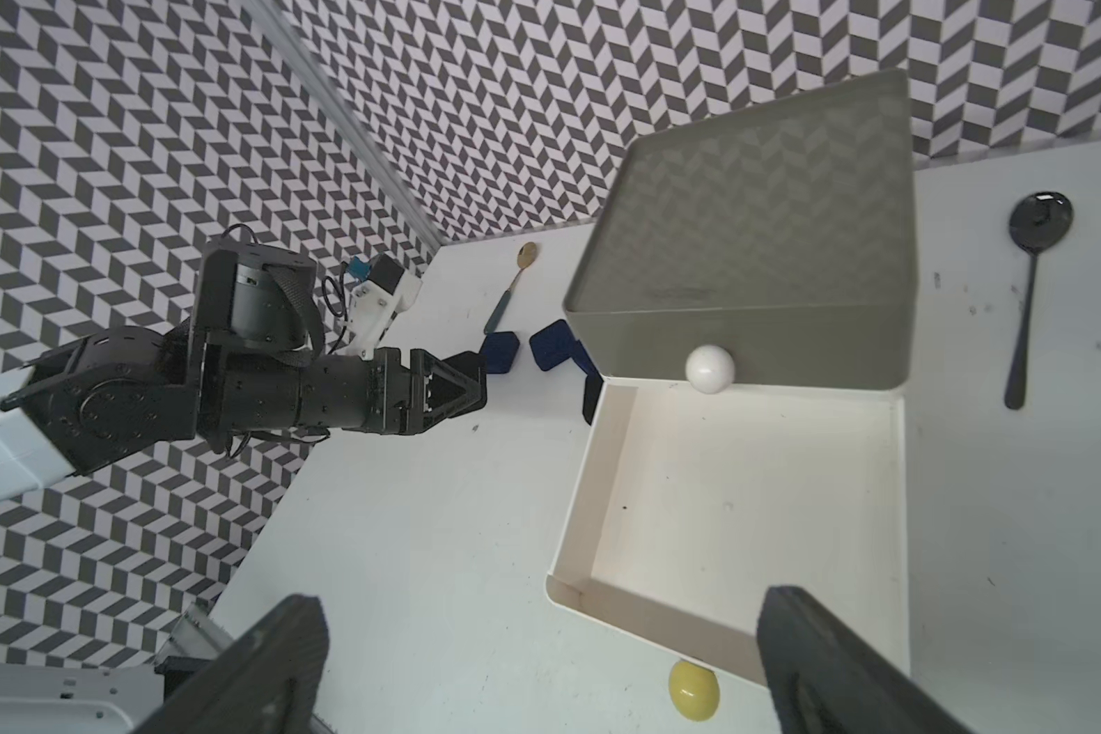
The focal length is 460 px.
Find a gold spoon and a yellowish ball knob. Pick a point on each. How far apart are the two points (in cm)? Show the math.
Gold spoon: at (530, 247), depth ≈ 74.1 cm
Yellowish ball knob: at (693, 682), depth ≈ 26.2 cm
Offset across the image ≈ 32.5 cm
Depth offset = 74.1 − 26.2 = 47.9 cm
Distance = √(offset across the image² + depth offset²) = √(32.5² + 47.9²) = 57.9 cm
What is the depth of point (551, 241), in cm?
74.7
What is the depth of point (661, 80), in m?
0.55
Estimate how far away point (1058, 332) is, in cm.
36.0
